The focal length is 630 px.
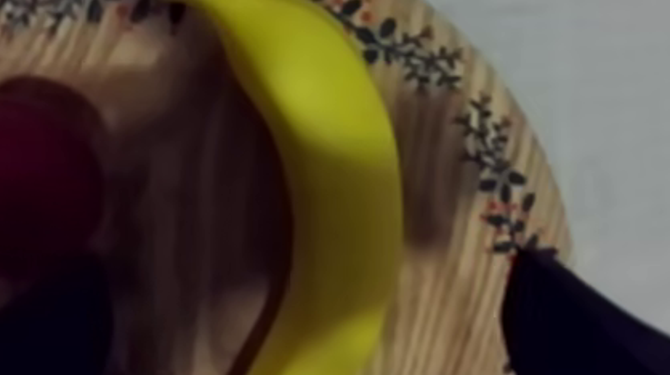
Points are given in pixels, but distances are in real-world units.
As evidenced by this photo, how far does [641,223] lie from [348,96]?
16.4 cm

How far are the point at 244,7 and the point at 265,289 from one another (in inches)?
3.51

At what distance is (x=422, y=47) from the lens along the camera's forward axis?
192 mm

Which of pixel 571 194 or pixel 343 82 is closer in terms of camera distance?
pixel 343 82

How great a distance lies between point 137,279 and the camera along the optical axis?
0.607ft

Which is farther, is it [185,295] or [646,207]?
[646,207]

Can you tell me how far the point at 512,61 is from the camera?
21.6 centimetres

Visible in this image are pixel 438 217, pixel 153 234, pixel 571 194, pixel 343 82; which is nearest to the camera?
pixel 343 82

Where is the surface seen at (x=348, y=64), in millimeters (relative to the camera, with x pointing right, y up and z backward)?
(4, 32, -162)

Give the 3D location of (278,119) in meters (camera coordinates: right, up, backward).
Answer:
(-0.015, 0.018, -0.163)

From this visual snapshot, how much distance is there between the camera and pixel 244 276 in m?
0.195

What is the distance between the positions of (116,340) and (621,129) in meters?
0.208

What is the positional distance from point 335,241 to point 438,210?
54 millimetres

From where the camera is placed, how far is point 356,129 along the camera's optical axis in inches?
6.38

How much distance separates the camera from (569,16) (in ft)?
0.727

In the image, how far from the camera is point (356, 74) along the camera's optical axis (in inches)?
6.43

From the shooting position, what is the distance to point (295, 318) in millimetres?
175

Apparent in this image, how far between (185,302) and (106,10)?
9.2 centimetres

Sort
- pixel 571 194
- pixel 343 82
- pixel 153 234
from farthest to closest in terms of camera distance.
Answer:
pixel 571 194 > pixel 153 234 > pixel 343 82

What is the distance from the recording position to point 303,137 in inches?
6.31

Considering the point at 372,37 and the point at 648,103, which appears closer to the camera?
the point at 372,37

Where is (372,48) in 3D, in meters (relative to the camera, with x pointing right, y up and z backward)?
(0.012, 0.043, -0.188)

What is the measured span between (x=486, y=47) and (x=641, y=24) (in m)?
0.082
